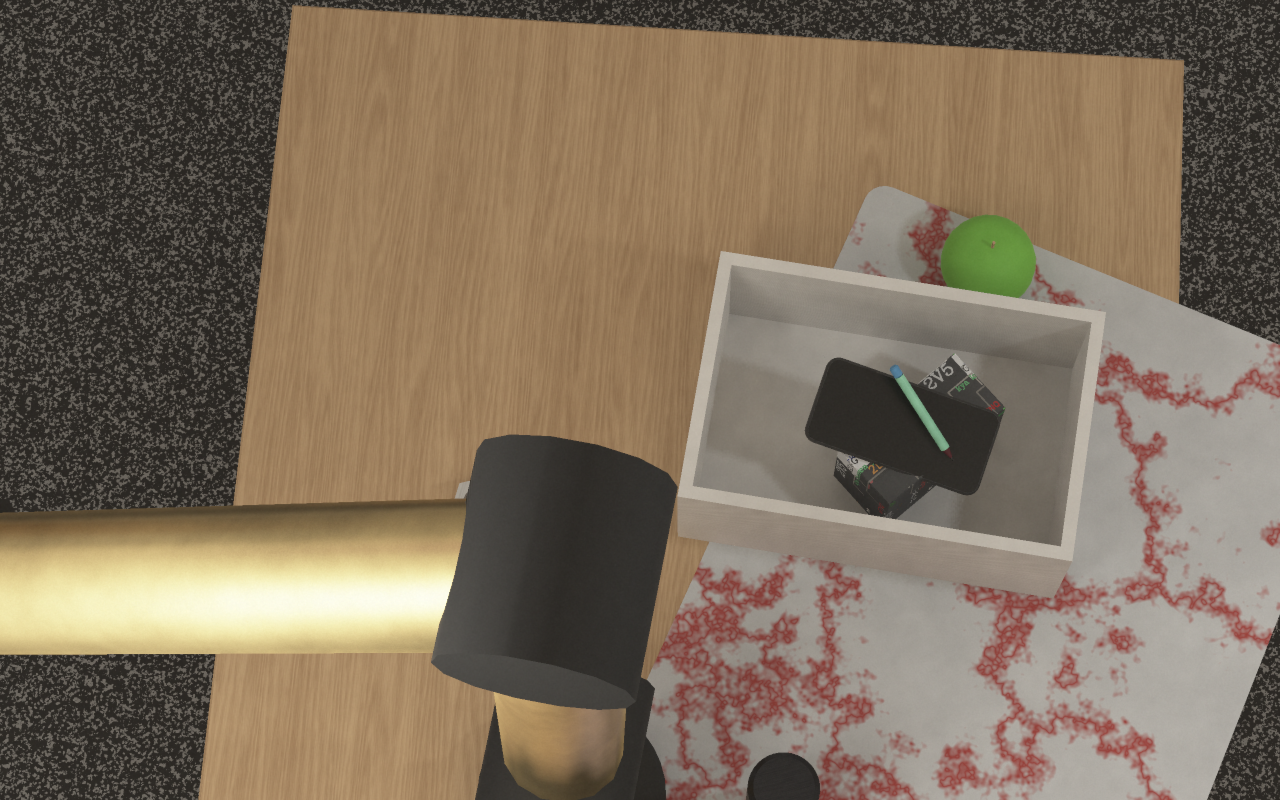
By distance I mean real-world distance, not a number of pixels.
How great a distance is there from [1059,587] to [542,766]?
582mm

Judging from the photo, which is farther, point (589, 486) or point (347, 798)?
point (347, 798)

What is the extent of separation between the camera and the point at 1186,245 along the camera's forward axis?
10.385 feet

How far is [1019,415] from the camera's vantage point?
93.21 inches

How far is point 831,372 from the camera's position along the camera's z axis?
227.2cm

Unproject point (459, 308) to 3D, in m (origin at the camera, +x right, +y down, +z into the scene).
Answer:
(-0.147, -0.075, 2.405)

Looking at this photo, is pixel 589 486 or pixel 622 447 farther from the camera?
pixel 622 447

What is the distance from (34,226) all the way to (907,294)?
1258 millimetres

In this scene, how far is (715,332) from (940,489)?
0.234 metres

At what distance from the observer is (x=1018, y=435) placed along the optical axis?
2.363m

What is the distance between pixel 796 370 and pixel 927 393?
0.469 feet

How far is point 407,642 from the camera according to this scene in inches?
62.43

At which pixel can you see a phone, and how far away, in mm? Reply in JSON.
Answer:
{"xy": [896, 431], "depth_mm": 2274}

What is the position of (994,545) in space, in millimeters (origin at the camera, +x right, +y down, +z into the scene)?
(266, 109, 2216)

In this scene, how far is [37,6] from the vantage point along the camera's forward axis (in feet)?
10.722

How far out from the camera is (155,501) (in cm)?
309.8

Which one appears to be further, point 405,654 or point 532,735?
point 405,654

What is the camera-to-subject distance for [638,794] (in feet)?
7.380
